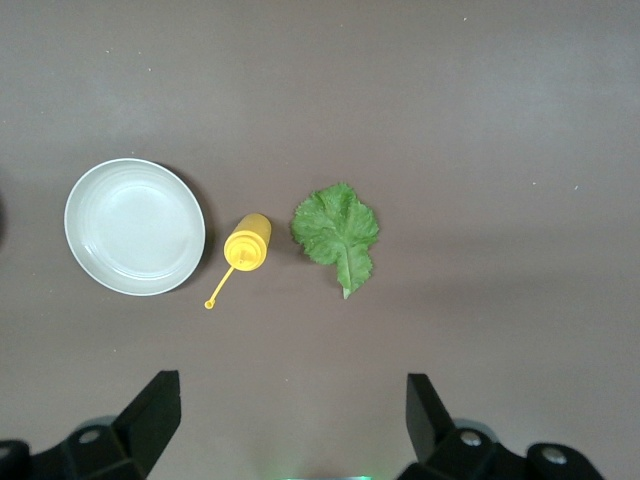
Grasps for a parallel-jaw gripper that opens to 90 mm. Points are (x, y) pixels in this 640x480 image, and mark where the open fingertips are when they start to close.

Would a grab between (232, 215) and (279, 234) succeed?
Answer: No

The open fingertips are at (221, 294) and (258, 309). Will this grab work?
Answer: No

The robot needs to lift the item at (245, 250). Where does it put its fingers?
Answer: [[222, 244], [268, 262]]

